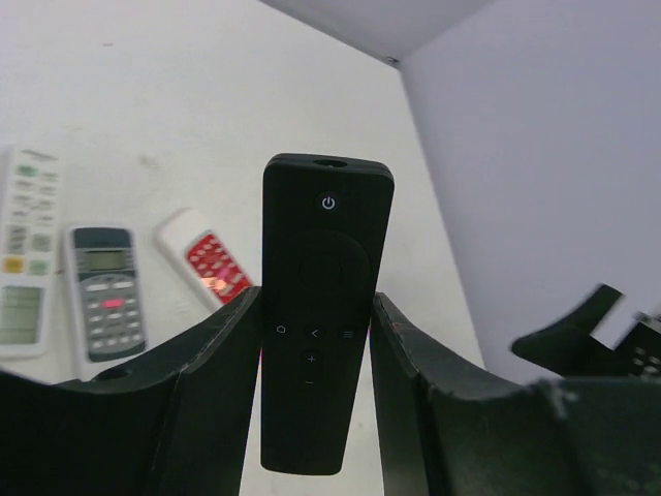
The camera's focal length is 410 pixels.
Okay, the slim black remote at (325, 311) versus the remote control at (26, 253): which one's closer to the camera? -> slim black remote
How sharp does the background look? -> Blurry and out of focus
Give me the depth of pixel (581, 321). In inches, please. Leave out the unit. -> 15.2
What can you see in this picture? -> A black remote between two dark gripper fingers, three lighter remotes on a pale surface, and a dark object at the right.
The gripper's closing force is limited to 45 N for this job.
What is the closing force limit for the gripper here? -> 45 N
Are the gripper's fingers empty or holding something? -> Holding something
Which is nearer in depth, pixel (306, 343) or pixel (39, 22)? -> pixel (306, 343)
